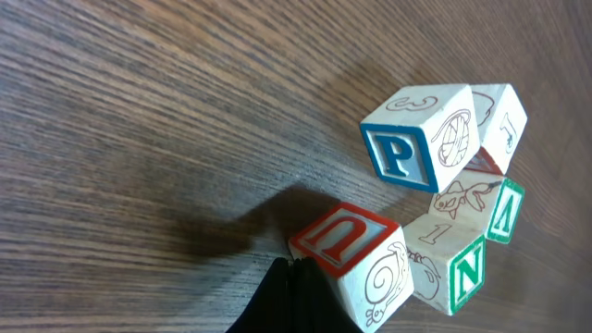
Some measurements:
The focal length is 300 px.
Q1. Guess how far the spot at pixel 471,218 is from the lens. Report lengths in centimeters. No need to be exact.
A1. About 14cm from the camera.

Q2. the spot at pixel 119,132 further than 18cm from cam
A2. No

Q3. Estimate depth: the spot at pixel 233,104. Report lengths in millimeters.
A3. 91mm from the camera.

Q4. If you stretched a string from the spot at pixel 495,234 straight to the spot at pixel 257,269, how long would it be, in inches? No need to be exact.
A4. Straight line: 4in.

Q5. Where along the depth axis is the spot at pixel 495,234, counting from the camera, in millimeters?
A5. Close to 140mm.

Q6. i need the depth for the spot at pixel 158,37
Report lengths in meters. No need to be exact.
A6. The depth is 0.08m.

